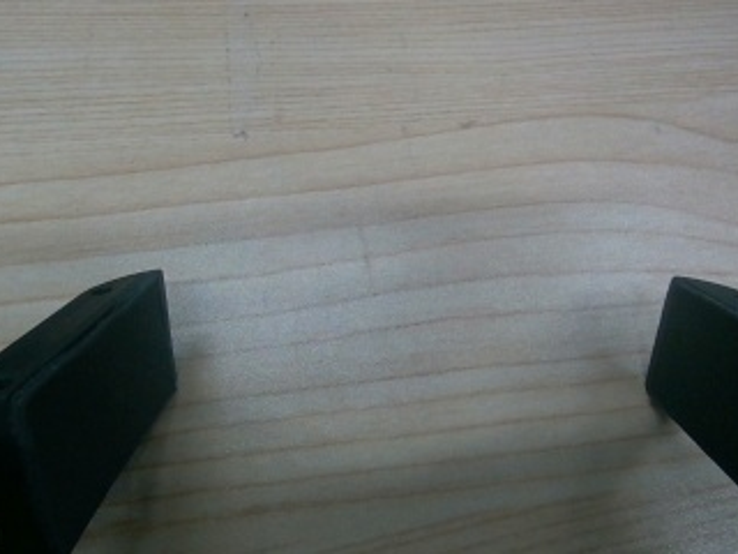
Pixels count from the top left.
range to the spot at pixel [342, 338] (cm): 10.3
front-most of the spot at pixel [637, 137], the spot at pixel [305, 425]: spot at pixel [305, 425]
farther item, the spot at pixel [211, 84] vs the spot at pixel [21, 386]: spot at pixel [211, 84]
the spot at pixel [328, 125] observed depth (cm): 12.6
